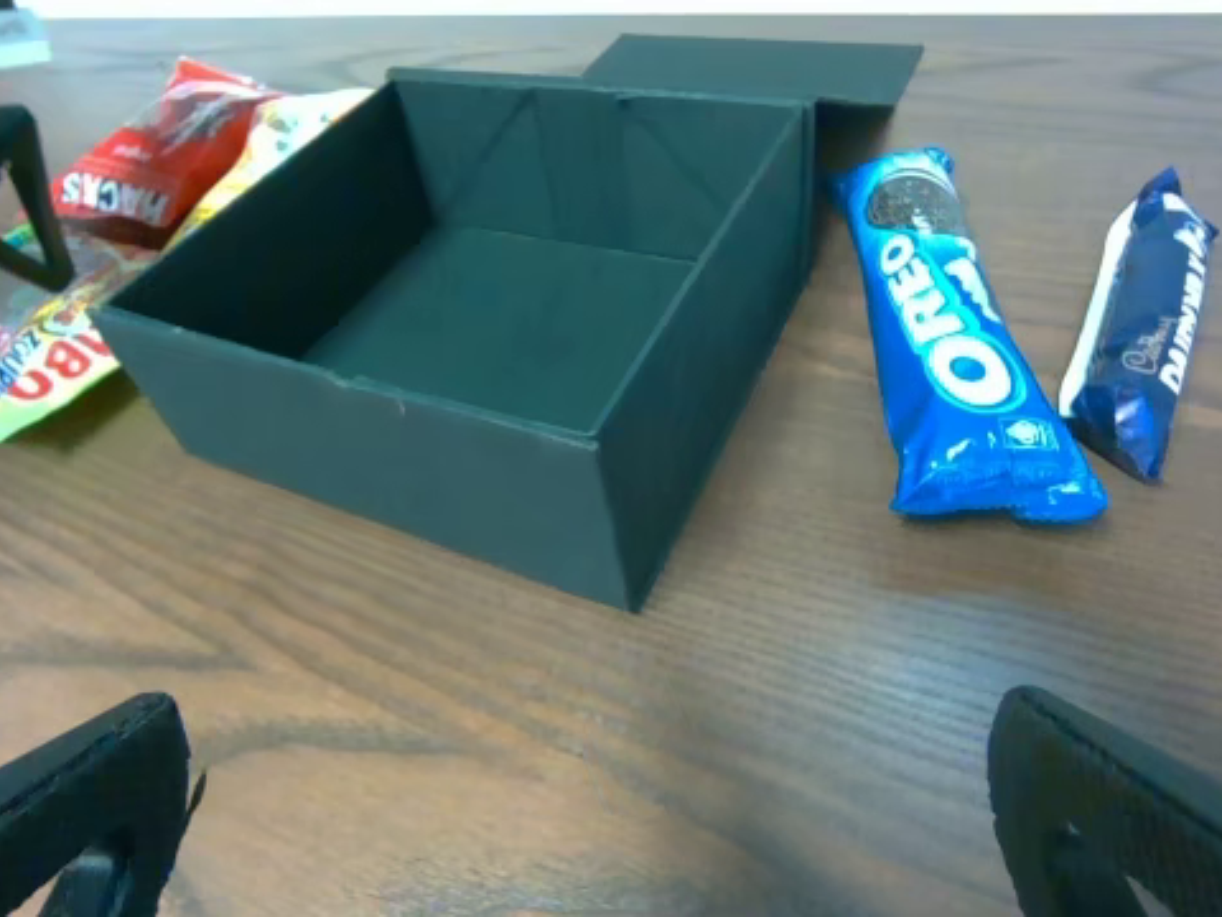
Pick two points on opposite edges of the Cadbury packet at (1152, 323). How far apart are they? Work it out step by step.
Actual size ≈ 3.4 cm
Endpoints: (1088, 307), (1192, 333)
Size in the image = sqrt((1192 - 1088)^2 + (333 - 307)^2) = 107 px
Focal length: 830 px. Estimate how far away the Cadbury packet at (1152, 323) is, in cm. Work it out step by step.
Depth = focal length * actual size / size in the image = 830 * 3.4 / 107 = 26.4 cm
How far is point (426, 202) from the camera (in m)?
0.418
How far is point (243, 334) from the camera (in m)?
0.337
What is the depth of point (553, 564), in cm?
25.6
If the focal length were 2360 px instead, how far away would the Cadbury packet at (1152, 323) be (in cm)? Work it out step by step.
Depth = focal length * actual size / size in the image = 2360 * 3.4 / 107 = 75.0 cm
